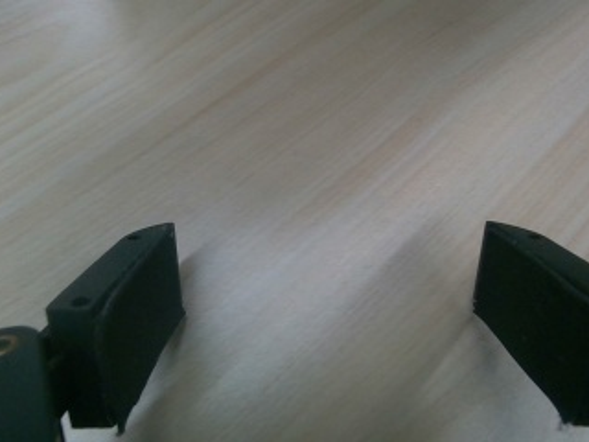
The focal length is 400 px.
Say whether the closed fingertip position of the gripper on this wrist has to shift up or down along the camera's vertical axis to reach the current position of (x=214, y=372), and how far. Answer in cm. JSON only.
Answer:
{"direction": "down", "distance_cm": 3.2}

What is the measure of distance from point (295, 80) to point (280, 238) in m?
0.060

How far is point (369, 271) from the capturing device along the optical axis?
116 millimetres

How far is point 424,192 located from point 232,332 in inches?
2.84

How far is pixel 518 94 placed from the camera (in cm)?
14.5

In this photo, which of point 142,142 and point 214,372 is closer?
point 214,372

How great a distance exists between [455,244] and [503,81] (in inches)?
2.73

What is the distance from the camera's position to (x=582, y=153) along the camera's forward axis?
5.36 inches

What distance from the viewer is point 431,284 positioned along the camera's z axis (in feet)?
0.378

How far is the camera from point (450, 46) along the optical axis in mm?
152

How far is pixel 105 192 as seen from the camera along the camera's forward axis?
0.120 metres

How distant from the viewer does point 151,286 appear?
0.255 feet

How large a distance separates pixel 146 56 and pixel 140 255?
3.73 inches

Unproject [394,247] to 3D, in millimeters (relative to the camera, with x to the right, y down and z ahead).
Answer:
(30, 8, 119)

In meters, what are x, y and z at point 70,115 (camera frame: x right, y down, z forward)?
(-0.074, -0.035, 0.130)

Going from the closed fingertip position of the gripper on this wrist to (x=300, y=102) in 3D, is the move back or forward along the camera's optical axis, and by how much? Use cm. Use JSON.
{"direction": "forward", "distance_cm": 2.4}

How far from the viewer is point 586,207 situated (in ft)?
0.420

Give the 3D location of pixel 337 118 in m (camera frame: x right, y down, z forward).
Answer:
(0.015, -0.035, 0.136)

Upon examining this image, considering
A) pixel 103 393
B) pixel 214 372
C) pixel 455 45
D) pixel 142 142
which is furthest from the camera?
pixel 455 45

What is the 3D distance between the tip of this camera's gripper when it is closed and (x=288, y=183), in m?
0.025

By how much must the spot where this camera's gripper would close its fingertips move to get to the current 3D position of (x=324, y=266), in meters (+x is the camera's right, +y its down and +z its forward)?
(0.001, 0.005, 0.002)

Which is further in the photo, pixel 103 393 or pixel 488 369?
pixel 488 369

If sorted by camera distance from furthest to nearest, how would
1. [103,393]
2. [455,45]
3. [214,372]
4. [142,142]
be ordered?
[455,45] > [142,142] > [214,372] > [103,393]

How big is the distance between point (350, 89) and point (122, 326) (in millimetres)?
110

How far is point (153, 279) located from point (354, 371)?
0.190 ft

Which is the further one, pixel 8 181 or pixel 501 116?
pixel 501 116

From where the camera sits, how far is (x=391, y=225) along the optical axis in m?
0.122
